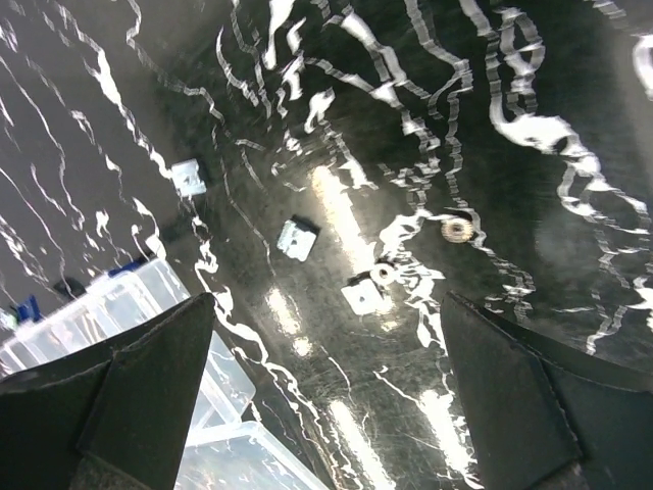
Input: how much farther is the small round nut @ (383, 272) compared to pixel (608, 213)
Give it in millimeters.
Output: 50
Input: camera to the square nut @ (363, 297) distance pls
Give it in millimeters.
Output: 235
Input: What's the distance from my viewpoint to pixel (582, 243)? Give it in millimeters.
Output: 190
Input: Which is at a greater distance from the camera, pixel (21, 309) or pixel (566, 219)?
Output: pixel (21, 309)
Input: Which of the two, pixel (378, 363) or pixel (631, 365), is further from the camera?
Output: pixel (378, 363)
